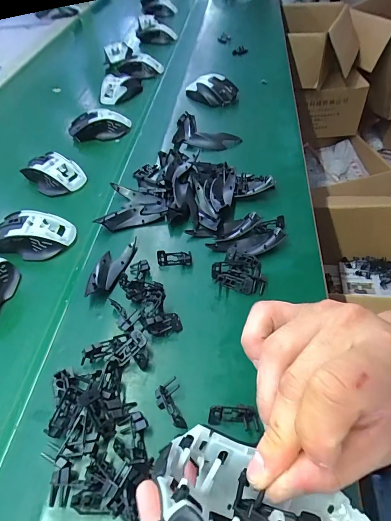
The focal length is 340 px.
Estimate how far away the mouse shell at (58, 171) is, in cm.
54.8
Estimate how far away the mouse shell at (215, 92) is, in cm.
70.5
